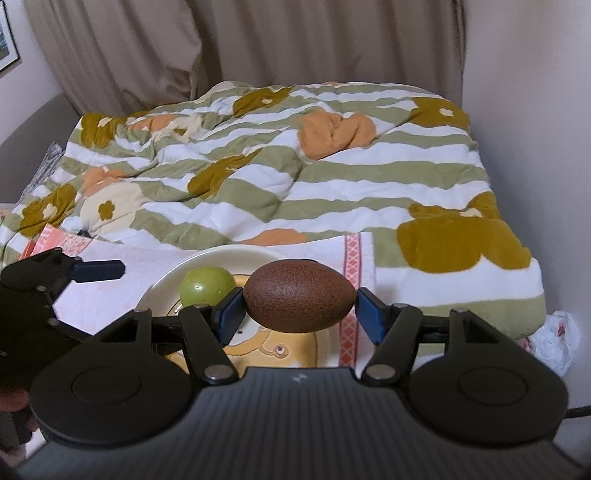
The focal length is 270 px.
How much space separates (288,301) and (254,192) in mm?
497

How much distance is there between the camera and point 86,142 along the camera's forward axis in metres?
0.898

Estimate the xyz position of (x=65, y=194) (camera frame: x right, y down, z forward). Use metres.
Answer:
(-0.928, -0.131, 0.802)

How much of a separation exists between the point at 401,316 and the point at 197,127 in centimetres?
102.3

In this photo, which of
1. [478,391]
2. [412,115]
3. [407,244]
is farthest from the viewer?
[412,115]

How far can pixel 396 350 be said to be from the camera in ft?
0.218

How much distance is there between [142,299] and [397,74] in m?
1.284

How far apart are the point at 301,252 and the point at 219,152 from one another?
60.7cm

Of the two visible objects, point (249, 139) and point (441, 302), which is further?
point (249, 139)

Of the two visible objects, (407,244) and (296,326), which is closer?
(296,326)

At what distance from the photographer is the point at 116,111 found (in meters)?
1.242

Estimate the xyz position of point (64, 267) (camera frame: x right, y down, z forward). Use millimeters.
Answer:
(-189, 33, 161)

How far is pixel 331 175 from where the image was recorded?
0.662m

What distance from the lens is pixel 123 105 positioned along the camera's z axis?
120.8 cm

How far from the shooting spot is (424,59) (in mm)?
967

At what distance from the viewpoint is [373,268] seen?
0.261 m

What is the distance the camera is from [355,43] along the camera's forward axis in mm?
978

